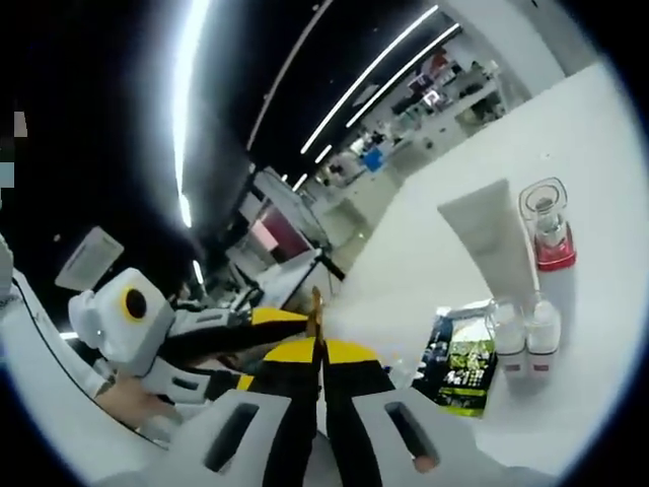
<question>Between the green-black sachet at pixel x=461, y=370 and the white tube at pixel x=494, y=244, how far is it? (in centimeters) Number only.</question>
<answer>16.7</answer>
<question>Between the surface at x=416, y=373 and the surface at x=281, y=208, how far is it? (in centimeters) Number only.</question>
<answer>58.9</answer>
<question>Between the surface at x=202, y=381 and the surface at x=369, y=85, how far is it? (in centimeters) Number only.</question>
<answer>525.5</answer>
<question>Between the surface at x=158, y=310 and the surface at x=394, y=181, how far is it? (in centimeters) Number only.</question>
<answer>261.3</answer>
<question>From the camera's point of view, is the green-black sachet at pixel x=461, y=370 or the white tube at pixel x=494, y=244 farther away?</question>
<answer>green-black sachet</answer>
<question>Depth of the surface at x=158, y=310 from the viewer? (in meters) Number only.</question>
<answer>0.137</answer>
